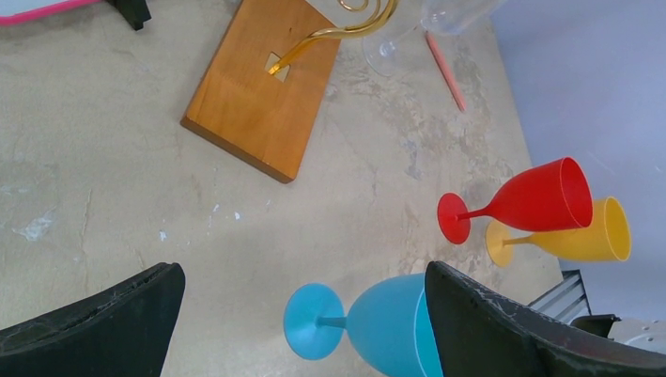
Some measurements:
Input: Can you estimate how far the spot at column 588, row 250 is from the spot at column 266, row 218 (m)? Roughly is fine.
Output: I'd say 0.41 metres.
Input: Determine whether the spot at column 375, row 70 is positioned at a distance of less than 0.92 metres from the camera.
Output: Yes.
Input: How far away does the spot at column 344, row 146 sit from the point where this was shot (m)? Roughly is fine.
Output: I'd say 0.49 metres.
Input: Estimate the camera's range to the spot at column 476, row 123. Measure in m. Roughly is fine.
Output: It's roughly 0.69 metres from the lens.
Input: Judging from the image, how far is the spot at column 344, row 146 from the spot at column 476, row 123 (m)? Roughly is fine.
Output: 0.31 metres
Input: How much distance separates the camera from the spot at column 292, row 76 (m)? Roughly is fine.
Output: Roughly 0.43 metres.
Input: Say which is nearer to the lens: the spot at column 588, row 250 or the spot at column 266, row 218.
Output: The spot at column 266, row 218 is closer to the camera.
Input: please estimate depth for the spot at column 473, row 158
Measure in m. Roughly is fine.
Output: About 0.66 metres.
